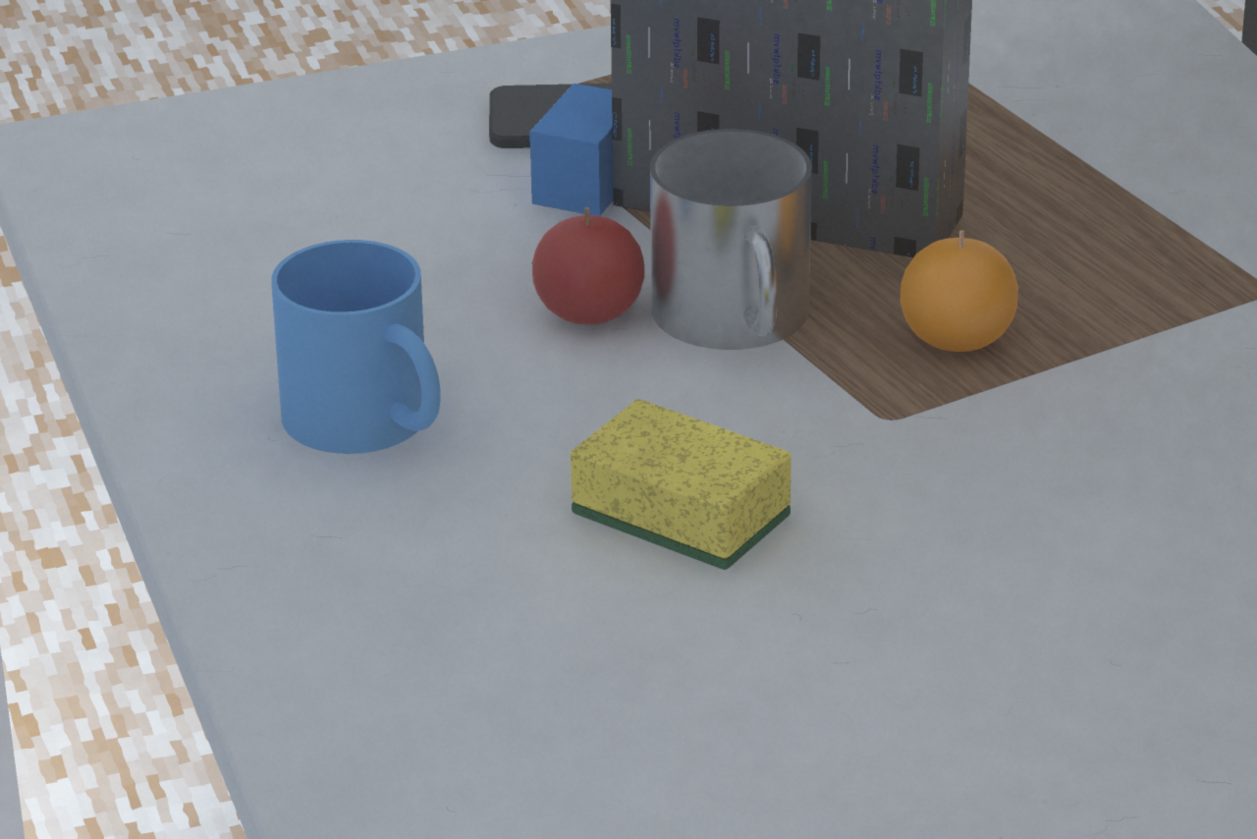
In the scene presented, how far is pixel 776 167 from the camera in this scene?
6.704ft

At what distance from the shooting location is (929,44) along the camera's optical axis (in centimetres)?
202.6

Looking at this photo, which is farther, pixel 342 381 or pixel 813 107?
pixel 813 107

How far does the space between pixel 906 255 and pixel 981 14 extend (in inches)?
12.77

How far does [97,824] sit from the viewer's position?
3020 millimetres

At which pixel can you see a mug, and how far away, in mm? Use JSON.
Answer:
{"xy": [730, 238], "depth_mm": 1980}

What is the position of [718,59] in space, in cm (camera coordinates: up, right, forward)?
(20.5, 5.1, 207.9)

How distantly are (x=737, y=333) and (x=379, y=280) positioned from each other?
203mm

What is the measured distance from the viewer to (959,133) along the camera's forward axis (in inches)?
82.59

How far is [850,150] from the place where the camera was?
6.821 feet

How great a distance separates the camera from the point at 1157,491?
1.89 meters

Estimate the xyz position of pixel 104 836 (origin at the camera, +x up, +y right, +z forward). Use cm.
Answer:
(-34.4, -43.3, 300.7)

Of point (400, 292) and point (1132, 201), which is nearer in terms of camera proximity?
point (400, 292)

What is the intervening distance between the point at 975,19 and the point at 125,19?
6.923 ft

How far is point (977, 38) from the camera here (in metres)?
2.34

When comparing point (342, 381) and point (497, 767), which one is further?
point (342, 381)

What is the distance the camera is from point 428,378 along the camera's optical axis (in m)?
1.89

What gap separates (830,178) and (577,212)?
0.16 m
